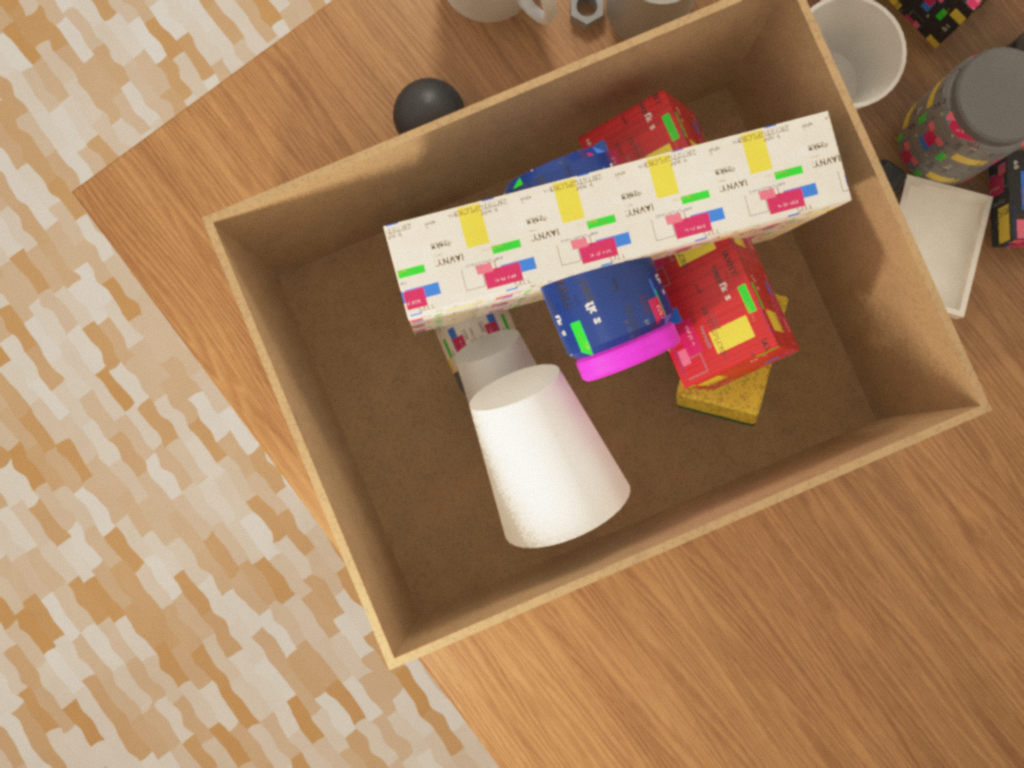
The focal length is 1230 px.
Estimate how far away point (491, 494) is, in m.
0.968
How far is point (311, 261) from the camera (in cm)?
97.8
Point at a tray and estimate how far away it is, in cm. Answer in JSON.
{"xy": [946, 234], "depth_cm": 98.3}
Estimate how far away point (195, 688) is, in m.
1.552
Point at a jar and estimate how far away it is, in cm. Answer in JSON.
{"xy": [966, 119], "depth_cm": 86.2}
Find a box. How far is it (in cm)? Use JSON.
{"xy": [614, 219], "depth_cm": 74.5}
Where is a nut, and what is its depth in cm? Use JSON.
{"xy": [586, 20], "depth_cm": 98.2}
